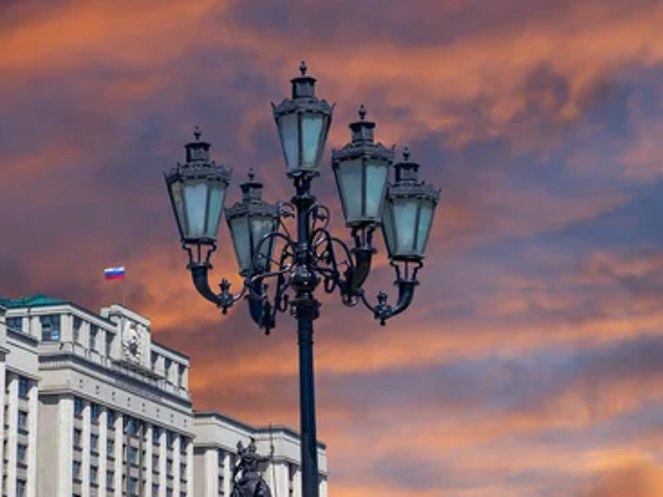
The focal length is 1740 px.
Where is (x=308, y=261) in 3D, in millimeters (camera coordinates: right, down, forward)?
(-270, 145, 19936)

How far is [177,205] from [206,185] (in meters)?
0.50

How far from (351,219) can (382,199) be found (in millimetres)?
472

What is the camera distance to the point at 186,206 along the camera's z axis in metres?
20.6

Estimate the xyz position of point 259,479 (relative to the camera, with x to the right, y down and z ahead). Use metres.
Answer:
(-0.82, 2.63, 19.73)

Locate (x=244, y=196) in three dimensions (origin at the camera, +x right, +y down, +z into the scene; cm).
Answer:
(-107, -65, 2149)

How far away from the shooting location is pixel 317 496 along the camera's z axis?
18.9 meters

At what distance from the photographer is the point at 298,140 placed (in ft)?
66.0

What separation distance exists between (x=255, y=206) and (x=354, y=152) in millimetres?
1804

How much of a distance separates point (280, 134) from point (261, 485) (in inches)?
160

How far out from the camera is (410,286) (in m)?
21.3

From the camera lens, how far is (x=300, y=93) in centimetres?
2034

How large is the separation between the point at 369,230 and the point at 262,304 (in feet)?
5.62

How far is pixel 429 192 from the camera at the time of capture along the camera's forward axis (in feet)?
68.5

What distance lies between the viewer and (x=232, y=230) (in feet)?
70.0

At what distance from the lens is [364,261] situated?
66.4ft

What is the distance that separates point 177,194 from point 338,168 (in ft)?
6.69

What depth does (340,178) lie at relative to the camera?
66.1ft
